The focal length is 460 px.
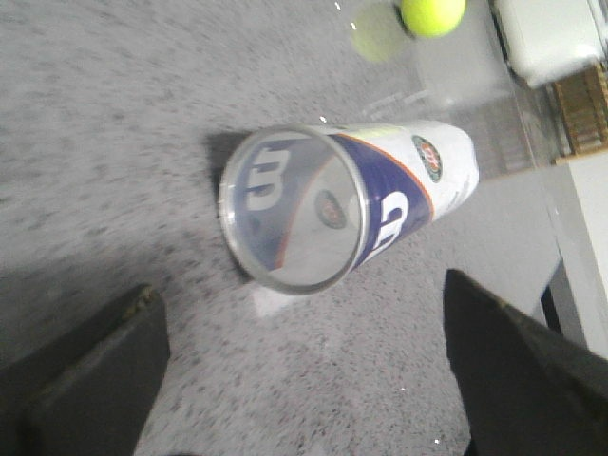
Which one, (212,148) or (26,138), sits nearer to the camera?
(26,138)

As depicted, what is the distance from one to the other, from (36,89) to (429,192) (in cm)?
17.1

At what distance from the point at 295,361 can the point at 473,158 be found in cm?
17.2

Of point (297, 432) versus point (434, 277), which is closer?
point (297, 432)

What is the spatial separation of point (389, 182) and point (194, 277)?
0.299ft

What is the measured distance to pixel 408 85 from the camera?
1.445 feet

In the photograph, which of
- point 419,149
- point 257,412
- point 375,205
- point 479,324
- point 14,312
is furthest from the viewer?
point 419,149

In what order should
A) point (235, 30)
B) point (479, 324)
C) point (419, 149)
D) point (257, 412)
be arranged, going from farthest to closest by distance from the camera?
point (235, 30), point (419, 149), point (257, 412), point (479, 324)

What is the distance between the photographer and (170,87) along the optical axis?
0.682 feet

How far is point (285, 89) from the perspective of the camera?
0.916ft

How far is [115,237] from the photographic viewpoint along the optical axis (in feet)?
0.56

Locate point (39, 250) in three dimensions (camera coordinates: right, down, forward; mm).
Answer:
(-85, 14, 151)

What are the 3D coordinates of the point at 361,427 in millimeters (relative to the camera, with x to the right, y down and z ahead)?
(32, 124, 264)

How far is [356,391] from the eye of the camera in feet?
0.88

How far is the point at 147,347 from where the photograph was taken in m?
0.10

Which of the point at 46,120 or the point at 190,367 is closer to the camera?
the point at 46,120

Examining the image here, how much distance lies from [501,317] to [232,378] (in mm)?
140

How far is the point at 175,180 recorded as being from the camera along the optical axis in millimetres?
199

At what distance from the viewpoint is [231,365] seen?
202mm

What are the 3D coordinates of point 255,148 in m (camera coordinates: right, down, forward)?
(-0.021, -0.025, 0.198)

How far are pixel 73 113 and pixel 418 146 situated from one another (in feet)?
0.51

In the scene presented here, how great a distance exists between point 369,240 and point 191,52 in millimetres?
125

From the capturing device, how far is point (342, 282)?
0.28 meters
